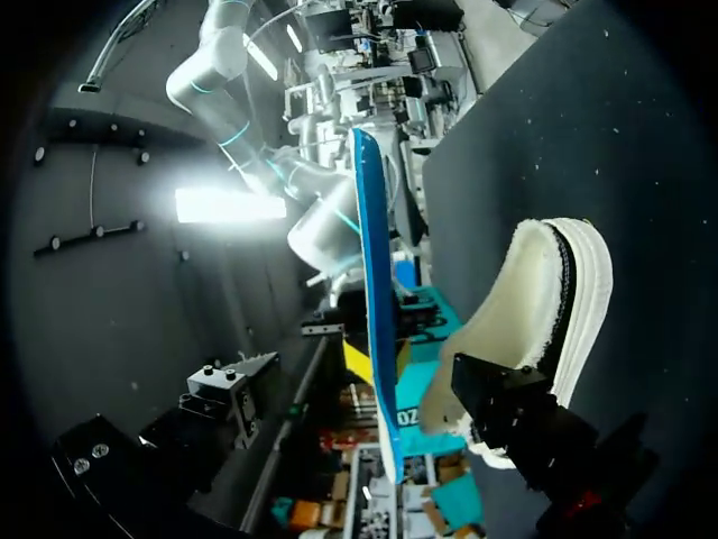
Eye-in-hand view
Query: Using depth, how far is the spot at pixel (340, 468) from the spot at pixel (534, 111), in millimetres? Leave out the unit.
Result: 2941
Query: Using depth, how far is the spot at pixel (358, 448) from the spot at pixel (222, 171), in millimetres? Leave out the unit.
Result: 3895
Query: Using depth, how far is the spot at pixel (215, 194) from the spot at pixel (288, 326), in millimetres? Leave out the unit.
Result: 3335
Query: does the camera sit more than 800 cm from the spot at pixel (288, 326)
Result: nope
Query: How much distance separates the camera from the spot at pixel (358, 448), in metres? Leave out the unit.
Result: 2.066
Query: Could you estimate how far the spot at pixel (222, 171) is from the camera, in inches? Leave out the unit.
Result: 104.7
